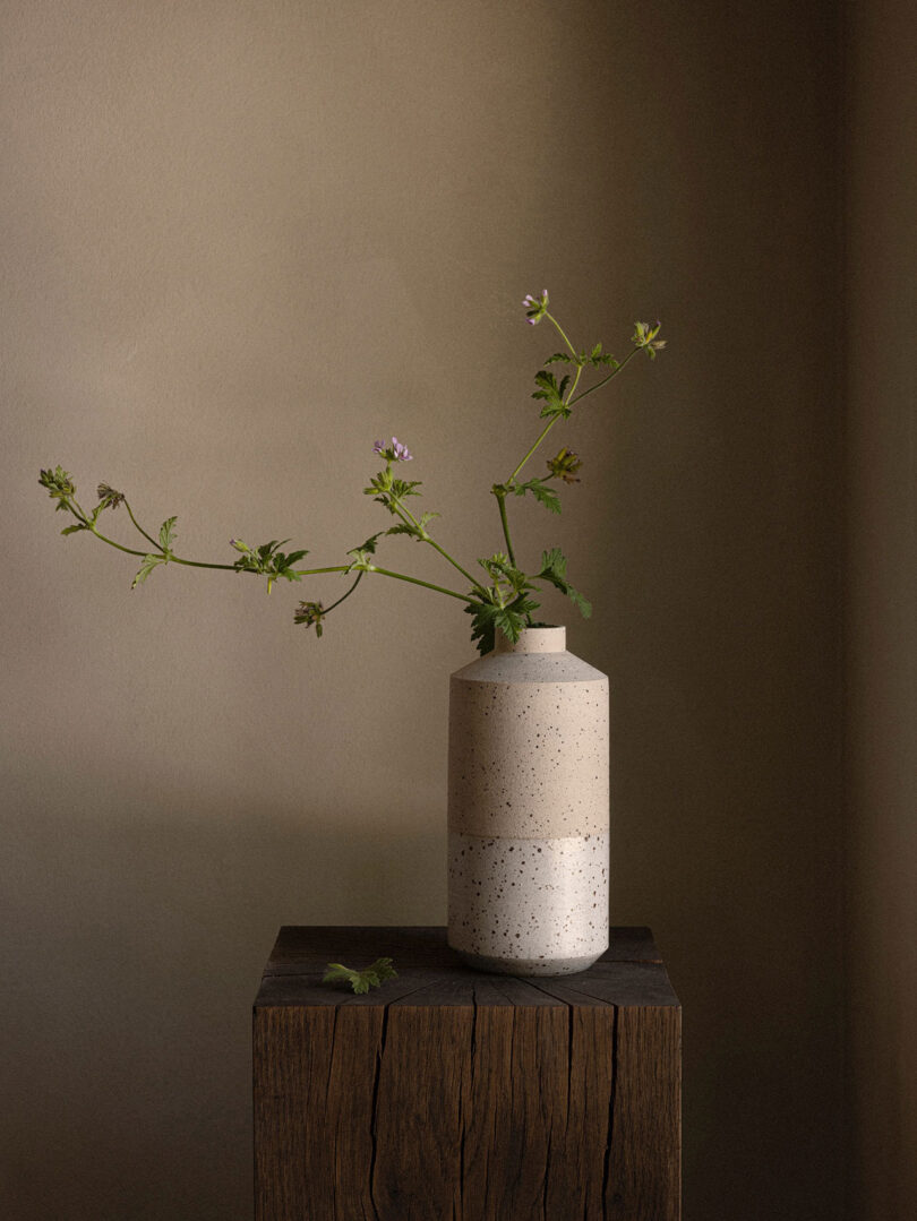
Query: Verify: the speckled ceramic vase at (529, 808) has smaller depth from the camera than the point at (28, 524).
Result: Yes
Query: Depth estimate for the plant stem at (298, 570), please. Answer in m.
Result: I'd estimate 1.48 m.
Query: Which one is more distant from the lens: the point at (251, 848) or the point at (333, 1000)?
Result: I'd go with the point at (251, 848).
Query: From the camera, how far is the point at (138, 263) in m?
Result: Close to 1.54 m.
